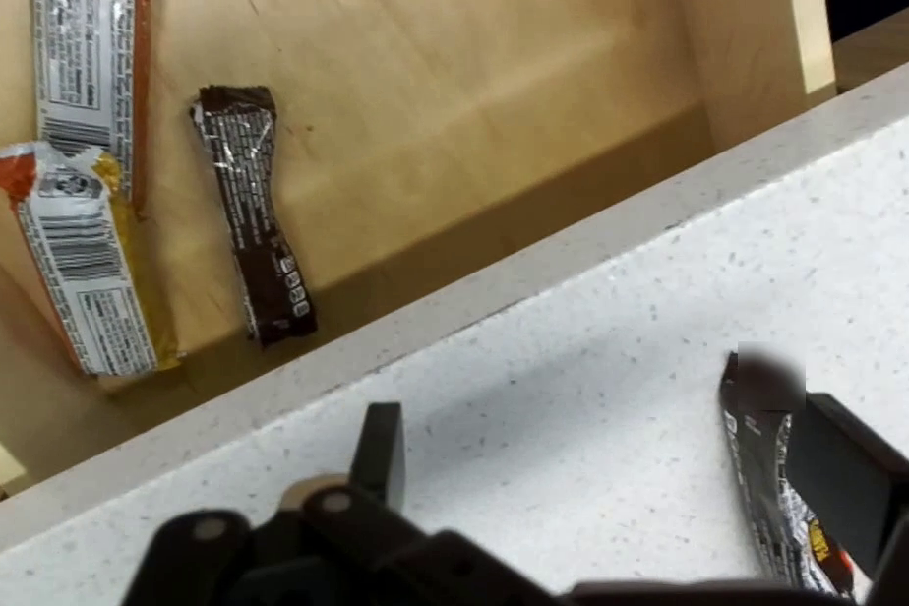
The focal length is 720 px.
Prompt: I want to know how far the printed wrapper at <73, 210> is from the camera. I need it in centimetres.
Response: 28.2

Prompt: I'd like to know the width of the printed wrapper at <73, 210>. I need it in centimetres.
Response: 4.1

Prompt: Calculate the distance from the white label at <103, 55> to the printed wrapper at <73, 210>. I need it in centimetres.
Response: 6.2

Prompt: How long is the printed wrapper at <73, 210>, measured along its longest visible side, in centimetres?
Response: 11.2

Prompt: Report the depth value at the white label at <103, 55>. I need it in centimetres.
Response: 28.4

